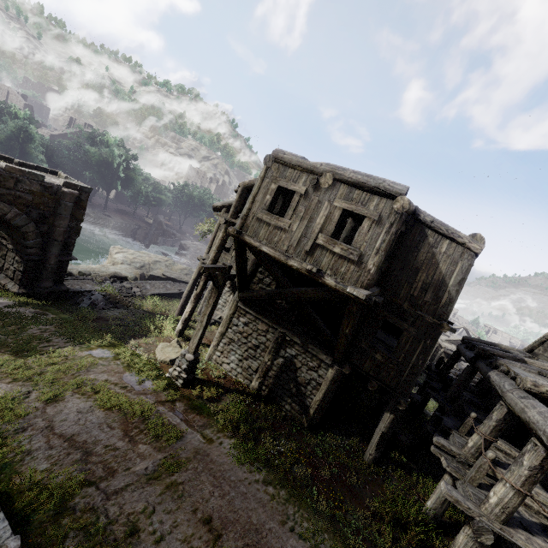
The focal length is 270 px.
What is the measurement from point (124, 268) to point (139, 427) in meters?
20.4

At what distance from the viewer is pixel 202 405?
9188 mm

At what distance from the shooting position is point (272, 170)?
9109mm

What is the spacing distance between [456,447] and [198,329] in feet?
28.7

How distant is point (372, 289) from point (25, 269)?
1504cm

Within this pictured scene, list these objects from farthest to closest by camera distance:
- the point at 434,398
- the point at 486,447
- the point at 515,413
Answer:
the point at 434,398, the point at 486,447, the point at 515,413

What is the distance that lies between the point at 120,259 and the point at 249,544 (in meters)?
26.6

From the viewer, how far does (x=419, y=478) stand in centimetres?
981

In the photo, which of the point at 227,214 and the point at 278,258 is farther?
the point at 227,214

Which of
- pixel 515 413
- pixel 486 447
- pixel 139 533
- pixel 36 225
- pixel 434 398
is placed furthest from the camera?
pixel 36 225

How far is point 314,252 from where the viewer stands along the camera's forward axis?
8.26 meters

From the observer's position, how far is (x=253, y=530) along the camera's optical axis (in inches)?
232

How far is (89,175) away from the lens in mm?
45906

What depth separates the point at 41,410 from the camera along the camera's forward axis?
22.3 ft

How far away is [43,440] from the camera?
610 centimetres

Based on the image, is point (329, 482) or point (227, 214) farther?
point (227, 214)

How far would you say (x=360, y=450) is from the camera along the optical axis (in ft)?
32.7

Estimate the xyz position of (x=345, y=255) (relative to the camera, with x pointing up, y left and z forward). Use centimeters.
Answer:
(52, -202, 774)

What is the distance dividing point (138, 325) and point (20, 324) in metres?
4.49

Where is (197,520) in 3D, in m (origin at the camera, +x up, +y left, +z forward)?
(-5.12, 1.59, 5.70)

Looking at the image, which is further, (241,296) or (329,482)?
(241,296)

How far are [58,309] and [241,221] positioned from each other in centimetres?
1066

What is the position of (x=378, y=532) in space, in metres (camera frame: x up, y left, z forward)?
(-6.76, -2.75, 7.18)
